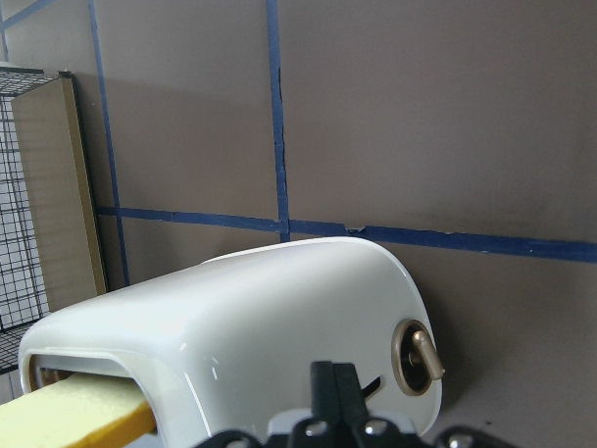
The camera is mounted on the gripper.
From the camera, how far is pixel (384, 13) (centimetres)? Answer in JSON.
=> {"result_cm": 27}
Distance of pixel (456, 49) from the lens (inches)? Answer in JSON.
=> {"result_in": 10}
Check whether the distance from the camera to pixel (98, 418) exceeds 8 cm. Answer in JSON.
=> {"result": true}
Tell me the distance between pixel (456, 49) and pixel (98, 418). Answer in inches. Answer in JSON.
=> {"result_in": 10}
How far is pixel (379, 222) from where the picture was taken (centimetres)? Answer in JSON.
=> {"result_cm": 29}
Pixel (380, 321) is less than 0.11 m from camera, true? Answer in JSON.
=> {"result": false}
